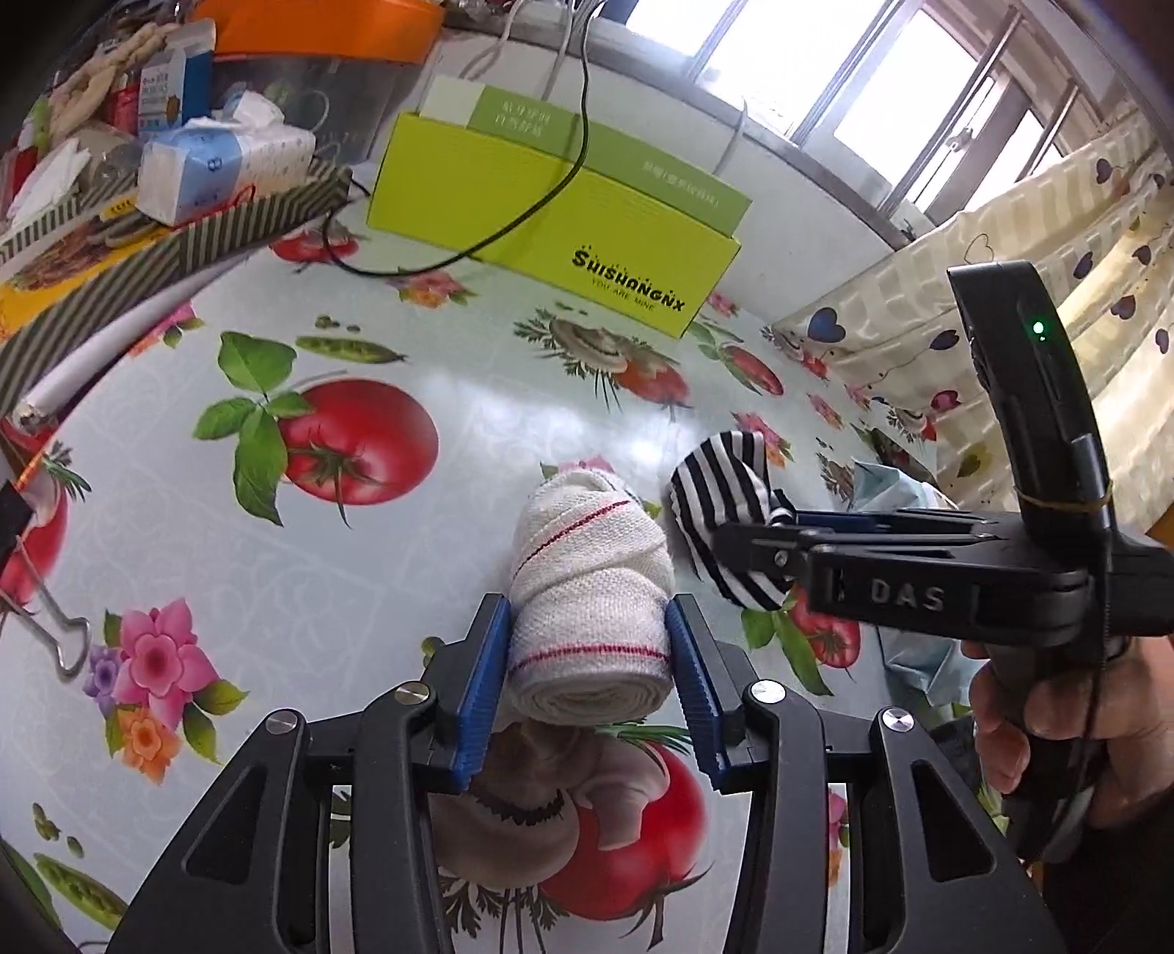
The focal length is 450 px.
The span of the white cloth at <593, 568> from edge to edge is 3.9 cm.
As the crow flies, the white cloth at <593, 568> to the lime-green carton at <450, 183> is 29.2 cm.
